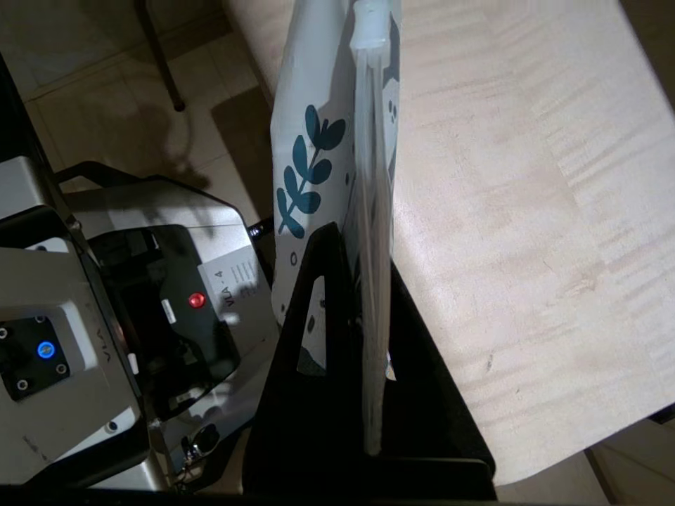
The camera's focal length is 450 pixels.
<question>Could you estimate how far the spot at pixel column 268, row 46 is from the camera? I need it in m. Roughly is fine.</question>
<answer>The depth is 0.27 m.</answer>
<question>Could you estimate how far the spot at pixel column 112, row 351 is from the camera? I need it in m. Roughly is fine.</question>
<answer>The depth is 0.43 m.</answer>
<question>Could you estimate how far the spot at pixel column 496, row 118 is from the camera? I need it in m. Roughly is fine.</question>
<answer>The depth is 0.28 m.</answer>
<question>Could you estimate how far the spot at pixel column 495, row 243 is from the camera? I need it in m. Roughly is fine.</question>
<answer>The depth is 0.27 m.</answer>
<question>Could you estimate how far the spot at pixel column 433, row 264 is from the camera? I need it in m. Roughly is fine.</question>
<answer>The depth is 0.27 m.</answer>
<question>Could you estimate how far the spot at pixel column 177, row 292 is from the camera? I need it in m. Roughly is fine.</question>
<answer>The depth is 0.75 m.</answer>
